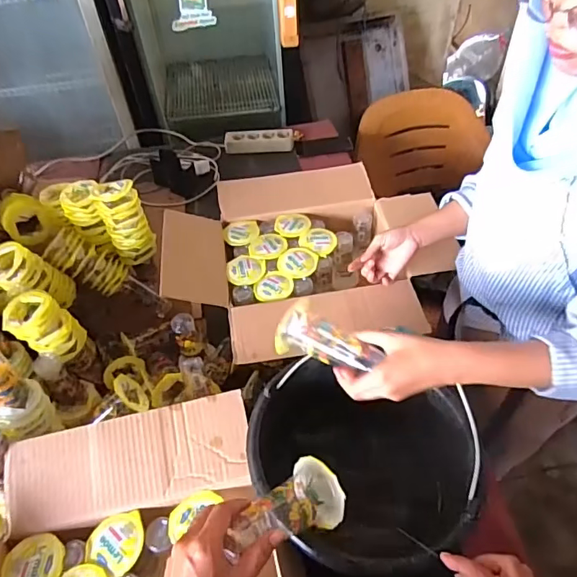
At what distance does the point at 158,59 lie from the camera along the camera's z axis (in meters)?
1.782

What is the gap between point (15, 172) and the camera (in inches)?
43.66

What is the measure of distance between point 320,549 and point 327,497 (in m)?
0.057

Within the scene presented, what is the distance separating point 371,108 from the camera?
153.1cm

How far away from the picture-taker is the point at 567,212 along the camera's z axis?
0.602 meters

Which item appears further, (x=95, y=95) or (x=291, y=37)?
(x=95, y=95)

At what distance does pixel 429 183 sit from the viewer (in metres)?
1.674

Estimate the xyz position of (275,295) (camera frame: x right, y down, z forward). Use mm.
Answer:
(-25, 12, 882)

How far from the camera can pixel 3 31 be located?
1.316m

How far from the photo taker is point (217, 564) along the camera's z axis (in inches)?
15.91

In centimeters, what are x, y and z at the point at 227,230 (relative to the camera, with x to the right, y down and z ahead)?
(-12.6, -12.0, 99.1)

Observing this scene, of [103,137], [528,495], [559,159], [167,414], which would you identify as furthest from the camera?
[103,137]

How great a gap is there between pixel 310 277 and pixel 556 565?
3.692 feet

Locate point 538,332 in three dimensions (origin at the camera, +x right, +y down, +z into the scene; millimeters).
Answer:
(366, 65, 702)

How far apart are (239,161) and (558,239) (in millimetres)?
975

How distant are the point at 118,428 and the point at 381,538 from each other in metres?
0.387

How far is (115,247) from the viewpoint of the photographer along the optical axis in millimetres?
944

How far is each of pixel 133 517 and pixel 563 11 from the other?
759 millimetres

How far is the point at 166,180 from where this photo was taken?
129.4 centimetres

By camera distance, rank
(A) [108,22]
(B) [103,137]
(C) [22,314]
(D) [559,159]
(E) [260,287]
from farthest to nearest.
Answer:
1. (B) [103,137]
2. (A) [108,22]
3. (E) [260,287]
4. (C) [22,314]
5. (D) [559,159]

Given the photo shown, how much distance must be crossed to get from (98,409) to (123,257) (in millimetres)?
303

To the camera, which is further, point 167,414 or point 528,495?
point 528,495

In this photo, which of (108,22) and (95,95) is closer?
(108,22)
